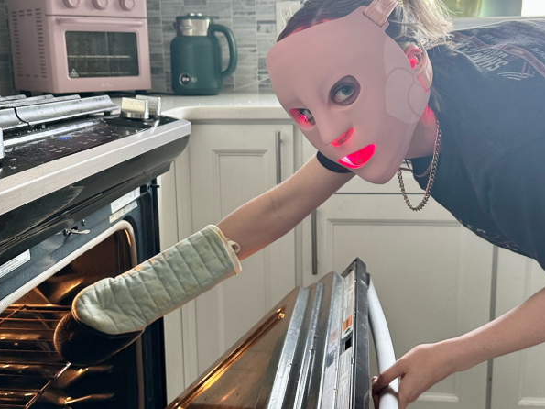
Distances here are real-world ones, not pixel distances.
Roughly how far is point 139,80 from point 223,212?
43 centimetres

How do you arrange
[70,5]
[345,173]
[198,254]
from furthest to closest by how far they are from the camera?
[70,5] → [345,173] → [198,254]

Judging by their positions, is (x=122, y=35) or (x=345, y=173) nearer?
(x=345, y=173)

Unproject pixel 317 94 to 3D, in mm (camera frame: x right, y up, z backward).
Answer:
(45, 110, -627)

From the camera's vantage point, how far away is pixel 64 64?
1448mm

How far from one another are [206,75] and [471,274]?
0.87 meters

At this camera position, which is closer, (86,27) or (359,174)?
(359,174)

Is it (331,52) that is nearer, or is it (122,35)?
(331,52)

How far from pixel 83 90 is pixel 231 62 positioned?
0.42 m

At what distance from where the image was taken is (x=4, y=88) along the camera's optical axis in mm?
1542

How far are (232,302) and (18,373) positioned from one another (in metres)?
0.64

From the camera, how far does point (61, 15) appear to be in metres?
1.42

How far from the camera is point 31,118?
81cm

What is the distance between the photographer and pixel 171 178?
142cm

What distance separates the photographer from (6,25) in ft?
5.12

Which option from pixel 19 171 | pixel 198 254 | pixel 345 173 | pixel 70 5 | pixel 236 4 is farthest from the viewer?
pixel 236 4

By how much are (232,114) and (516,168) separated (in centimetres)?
88

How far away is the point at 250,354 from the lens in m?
0.79

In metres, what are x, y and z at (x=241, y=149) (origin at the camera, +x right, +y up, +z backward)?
(-0.07, 0.13, -1.42)

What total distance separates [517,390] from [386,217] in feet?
1.75

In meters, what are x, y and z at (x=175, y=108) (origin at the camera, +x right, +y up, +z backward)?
(-0.21, 0.20, -1.34)

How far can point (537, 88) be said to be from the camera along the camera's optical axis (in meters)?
0.62

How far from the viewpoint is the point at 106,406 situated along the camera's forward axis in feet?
3.36
